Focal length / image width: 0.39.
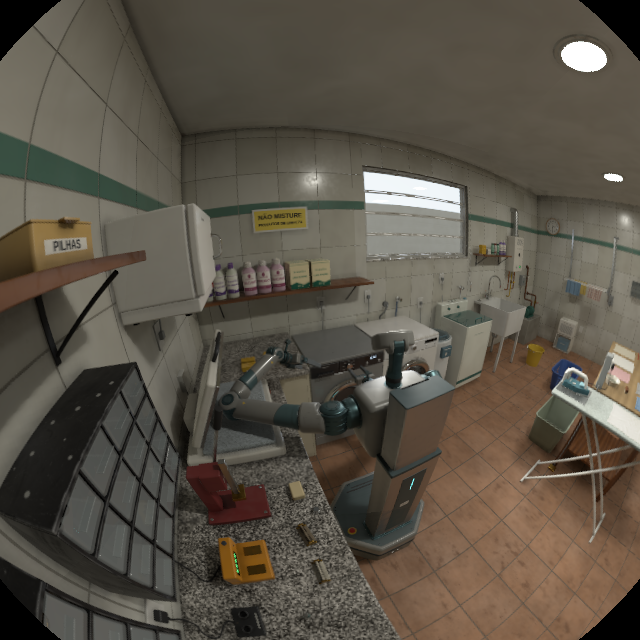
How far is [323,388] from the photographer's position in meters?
1.79

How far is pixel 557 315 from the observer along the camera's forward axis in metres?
3.05

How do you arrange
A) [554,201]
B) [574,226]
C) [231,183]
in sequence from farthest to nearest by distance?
[554,201]
[574,226]
[231,183]

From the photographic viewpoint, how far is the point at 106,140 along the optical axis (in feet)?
1.36

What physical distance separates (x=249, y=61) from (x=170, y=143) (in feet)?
2.50

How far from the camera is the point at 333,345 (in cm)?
195.2

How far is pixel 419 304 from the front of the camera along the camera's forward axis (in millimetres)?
2576

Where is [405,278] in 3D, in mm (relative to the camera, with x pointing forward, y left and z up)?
(2433, -882, 428)

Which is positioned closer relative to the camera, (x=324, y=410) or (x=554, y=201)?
(x=324, y=410)

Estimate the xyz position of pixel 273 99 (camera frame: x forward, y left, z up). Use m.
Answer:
(1.137, 0.301, 1.426)

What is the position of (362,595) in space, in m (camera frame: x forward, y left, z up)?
(0.360, -0.115, -0.742)

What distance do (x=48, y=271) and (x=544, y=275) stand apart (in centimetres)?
543.1

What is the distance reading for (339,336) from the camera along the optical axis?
2111 millimetres

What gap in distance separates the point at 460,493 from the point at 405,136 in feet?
10.01

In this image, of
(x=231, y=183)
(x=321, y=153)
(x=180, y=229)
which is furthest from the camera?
(x=321, y=153)

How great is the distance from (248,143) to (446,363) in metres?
2.80

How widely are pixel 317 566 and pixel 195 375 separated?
1370 millimetres

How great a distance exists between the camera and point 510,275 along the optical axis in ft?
10.20

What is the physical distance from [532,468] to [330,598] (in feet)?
6.63

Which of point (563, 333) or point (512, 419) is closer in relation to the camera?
point (512, 419)

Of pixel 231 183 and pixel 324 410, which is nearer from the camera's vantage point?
pixel 324 410

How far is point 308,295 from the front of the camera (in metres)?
2.15

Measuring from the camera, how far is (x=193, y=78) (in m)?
0.72
